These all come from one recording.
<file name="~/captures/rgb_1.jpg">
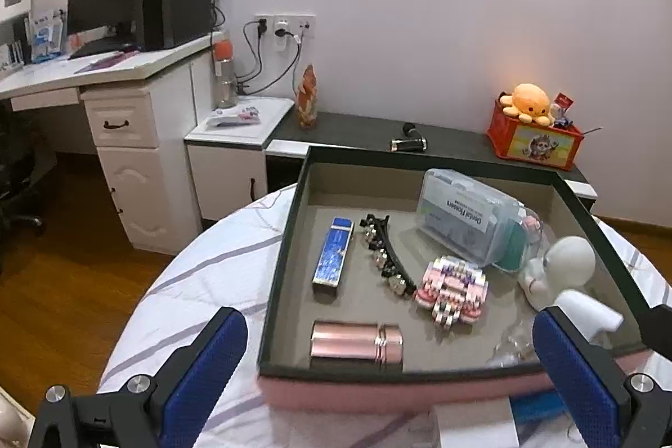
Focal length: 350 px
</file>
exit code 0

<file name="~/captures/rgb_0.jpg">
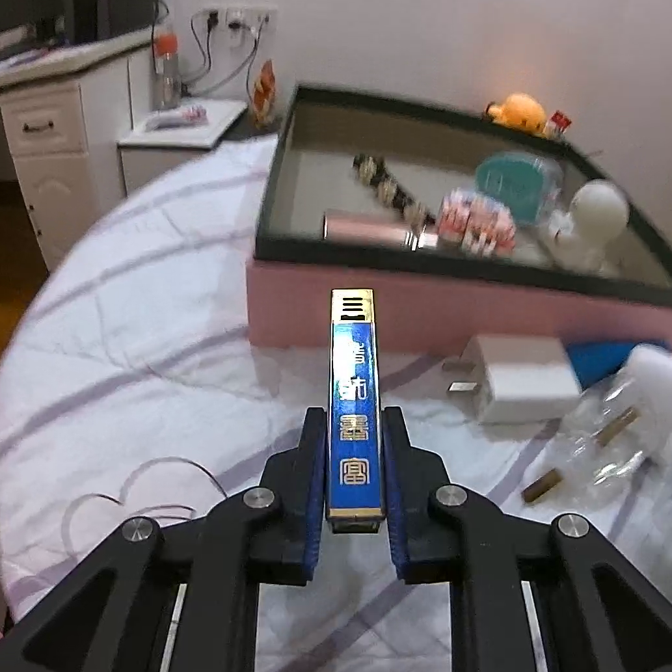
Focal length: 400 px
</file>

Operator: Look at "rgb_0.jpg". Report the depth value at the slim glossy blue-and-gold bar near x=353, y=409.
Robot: 11 centimetres
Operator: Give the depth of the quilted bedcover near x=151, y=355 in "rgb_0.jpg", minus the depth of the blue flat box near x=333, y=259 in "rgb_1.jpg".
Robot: -11 centimetres
